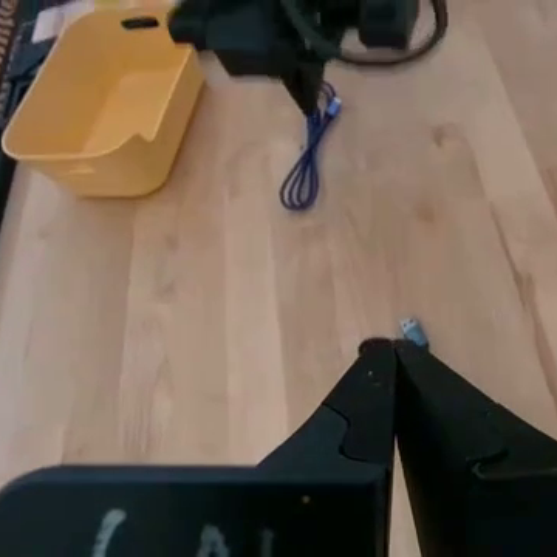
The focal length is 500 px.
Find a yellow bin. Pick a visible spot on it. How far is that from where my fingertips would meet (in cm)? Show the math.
Where the fingertips would meet: pixel (392, 370), depth ~ 11.0 cm
Yellow bin: pixel (96, 129), depth ~ 55.7 cm
Ahead = object depth - fingertip depth = 55.7 - 11.0 = 44.7 cm
Right of the fingertips ~ -28.9 cm
Down from the fingertips ~ -19.1 cm
Distance = sqrt(ahead**2 + right**2 + down**2) = sqrt(44.7**2 + (-28.9)**2 + (-19.1)**2) = 56.6 cm
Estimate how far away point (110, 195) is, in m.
0.497
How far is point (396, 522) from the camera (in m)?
0.322
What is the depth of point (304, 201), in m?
0.451
